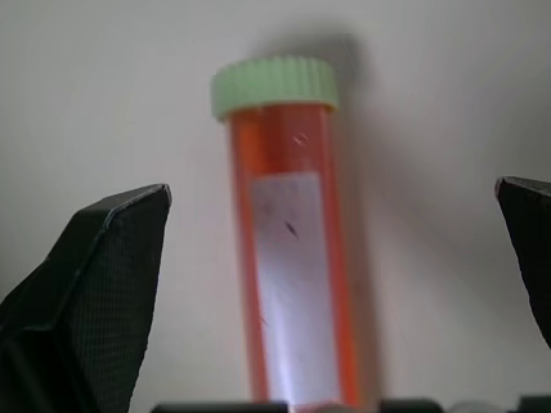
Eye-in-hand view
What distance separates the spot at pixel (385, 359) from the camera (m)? 0.143 m
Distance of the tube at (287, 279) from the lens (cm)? 12.7 cm
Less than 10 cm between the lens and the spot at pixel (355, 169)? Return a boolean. false
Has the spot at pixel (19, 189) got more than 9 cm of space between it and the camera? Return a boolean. true
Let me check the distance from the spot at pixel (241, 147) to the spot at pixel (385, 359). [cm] 7.1 cm
